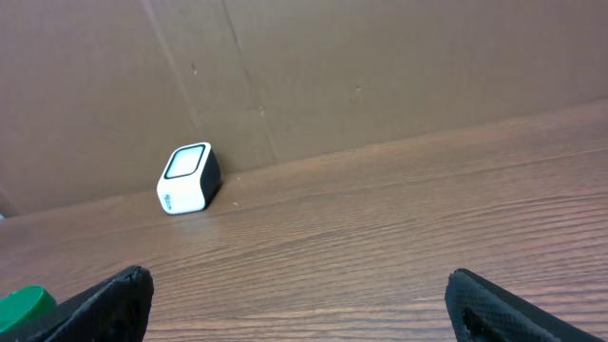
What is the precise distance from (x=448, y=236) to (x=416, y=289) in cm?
8.4

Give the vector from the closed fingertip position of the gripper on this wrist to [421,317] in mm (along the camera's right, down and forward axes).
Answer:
(105, 94, 172)

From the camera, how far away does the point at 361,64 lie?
55.1cm

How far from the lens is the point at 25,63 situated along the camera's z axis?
635 millimetres

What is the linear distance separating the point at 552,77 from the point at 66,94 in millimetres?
944

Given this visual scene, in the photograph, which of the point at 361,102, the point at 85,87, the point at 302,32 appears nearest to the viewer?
the point at 302,32

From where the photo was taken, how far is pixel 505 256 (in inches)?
11.77

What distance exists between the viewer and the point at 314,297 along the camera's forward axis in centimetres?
31.7

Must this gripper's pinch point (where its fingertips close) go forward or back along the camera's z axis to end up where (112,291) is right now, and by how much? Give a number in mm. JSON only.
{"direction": "back", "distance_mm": 19}

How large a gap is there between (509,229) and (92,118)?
2.578ft

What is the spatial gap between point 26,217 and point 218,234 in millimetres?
662

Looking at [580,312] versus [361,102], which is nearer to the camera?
[580,312]

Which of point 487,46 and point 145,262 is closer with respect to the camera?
point 145,262

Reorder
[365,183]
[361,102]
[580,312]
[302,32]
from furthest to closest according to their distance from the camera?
[361,102] → [302,32] → [365,183] → [580,312]

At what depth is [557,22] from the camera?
0.49m

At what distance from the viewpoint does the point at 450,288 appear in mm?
93

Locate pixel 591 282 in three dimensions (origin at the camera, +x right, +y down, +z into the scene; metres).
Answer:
(0.241, 0.094, 0.255)

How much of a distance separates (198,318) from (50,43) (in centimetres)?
62.9

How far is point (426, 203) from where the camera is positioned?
40.5 centimetres

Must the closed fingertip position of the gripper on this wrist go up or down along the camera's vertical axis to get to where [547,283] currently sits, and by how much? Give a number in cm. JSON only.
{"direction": "down", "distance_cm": 6.3}

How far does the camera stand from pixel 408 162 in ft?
1.68

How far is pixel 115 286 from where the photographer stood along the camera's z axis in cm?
7.7

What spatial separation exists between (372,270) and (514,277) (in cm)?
12.8

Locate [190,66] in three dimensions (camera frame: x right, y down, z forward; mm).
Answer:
(-212, -199, 588)

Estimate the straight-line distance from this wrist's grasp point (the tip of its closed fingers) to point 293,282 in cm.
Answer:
26.5

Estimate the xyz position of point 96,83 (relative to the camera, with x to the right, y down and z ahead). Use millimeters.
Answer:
(-424, -180, 633)

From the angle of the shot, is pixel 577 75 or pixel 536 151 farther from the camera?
pixel 577 75
